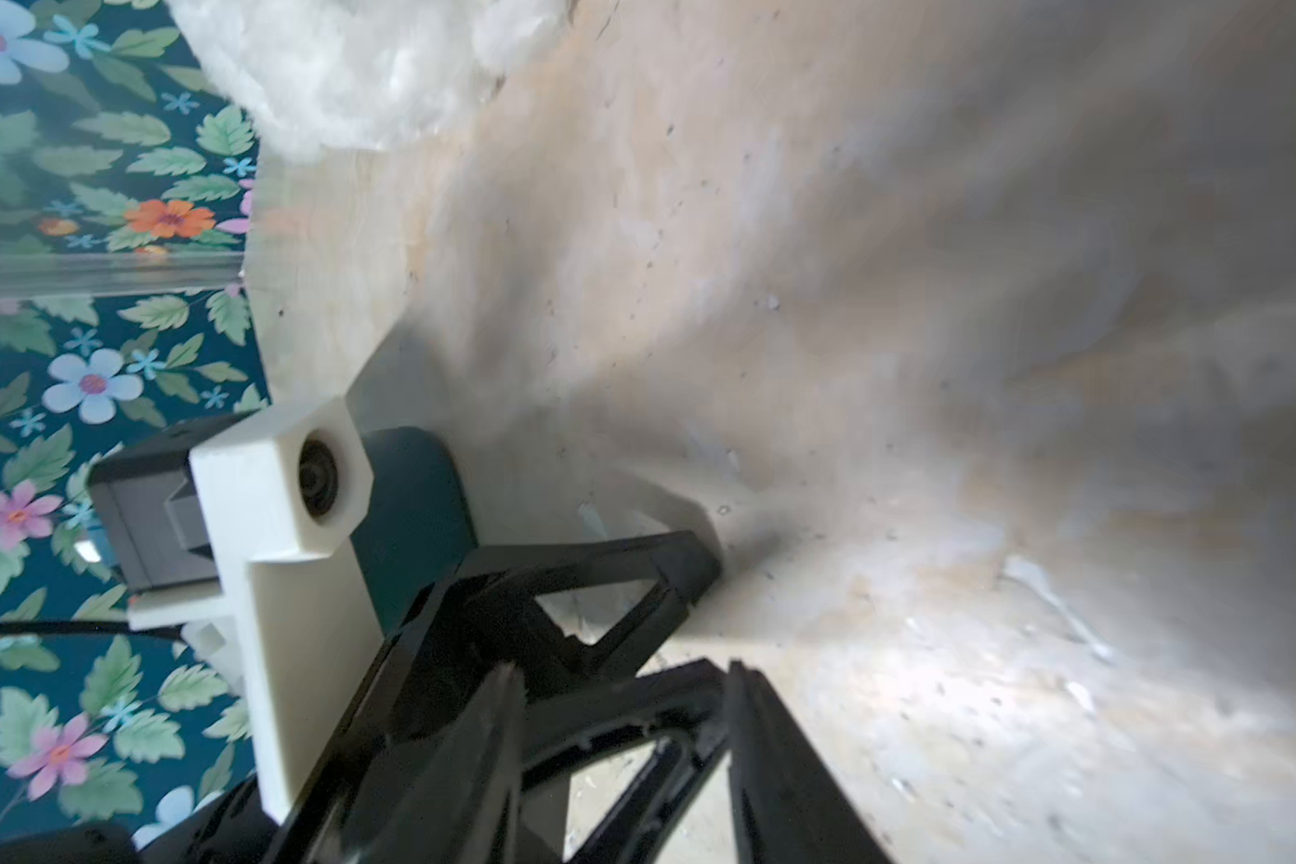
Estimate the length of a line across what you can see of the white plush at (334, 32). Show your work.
Actual size ≈ 11.4 cm
Edges: (183, 32), (559, 32)
Size in the image = 559 - 183 = 376 px
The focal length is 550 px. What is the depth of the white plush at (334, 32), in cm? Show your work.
Distance from the camera = focal length · actual size / size in the image = 550 · 11.4 / 376 = 16.7 cm
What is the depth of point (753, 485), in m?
0.154
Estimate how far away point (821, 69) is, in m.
0.123
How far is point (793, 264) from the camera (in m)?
0.135
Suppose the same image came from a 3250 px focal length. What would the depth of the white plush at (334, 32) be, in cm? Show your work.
Distance from the camera = focal length · actual size / size in the image = 3250 · 11.4 / 376 = 98.5 cm
